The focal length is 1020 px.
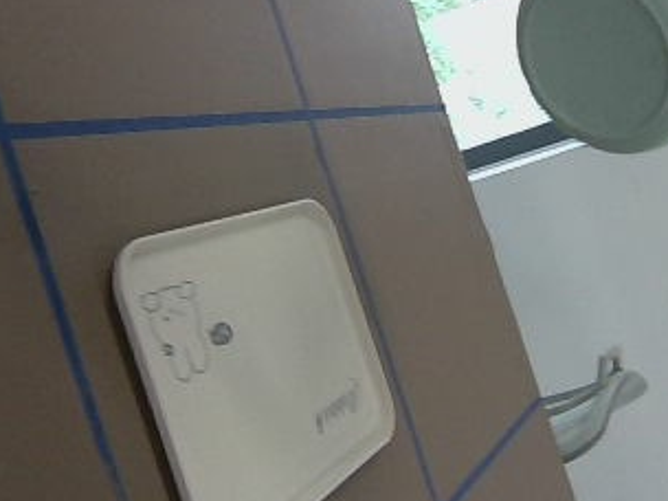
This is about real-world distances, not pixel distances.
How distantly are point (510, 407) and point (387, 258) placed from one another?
269mm

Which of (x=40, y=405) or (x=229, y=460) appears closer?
(x=40, y=405)

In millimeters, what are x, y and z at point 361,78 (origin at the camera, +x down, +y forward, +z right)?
(-185, 1087, 29)

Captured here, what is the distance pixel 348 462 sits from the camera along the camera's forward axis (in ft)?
2.778

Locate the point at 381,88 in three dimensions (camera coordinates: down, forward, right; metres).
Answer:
(-0.179, 1.122, 0.052)

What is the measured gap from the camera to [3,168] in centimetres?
62.7

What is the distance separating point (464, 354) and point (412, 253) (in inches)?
5.10

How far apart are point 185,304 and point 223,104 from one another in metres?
0.190

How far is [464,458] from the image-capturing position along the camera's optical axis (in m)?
1.029

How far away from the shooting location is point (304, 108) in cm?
96.0

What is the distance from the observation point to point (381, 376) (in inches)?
36.66

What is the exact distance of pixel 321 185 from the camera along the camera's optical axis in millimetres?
956

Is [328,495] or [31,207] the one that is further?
[328,495]

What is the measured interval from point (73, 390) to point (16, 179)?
0.132 meters

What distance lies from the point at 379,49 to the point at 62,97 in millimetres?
531

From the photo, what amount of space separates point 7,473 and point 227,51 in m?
0.423

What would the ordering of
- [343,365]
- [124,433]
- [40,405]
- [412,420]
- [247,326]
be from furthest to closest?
[412,420], [343,365], [247,326], [124,433], [40,405]

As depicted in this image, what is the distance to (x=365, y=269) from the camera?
0.979m

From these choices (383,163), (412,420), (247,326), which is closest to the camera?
(247,326)

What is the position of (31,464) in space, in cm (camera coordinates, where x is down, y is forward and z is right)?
(12.1, 60.3, -17.0)

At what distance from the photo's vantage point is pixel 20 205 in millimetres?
632

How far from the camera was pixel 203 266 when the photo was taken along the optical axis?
768 millimetres

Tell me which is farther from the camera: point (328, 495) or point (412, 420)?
point (412, 420)
